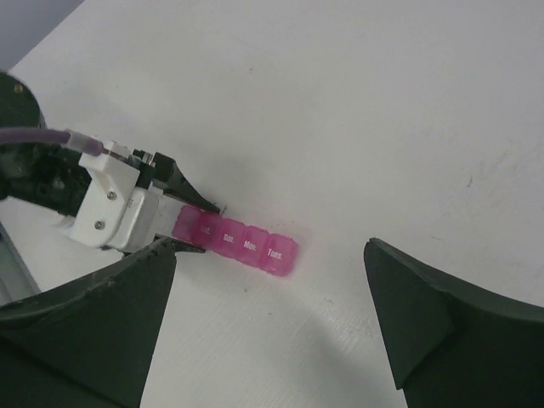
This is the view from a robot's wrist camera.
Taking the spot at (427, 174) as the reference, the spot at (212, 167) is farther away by 8.2cm.
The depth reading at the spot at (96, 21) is 64.8cm.
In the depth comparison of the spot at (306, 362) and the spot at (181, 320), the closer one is the spot at (306, 362).
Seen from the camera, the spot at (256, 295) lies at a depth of 34.5cm.
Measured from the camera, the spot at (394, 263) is 11.4cm away.
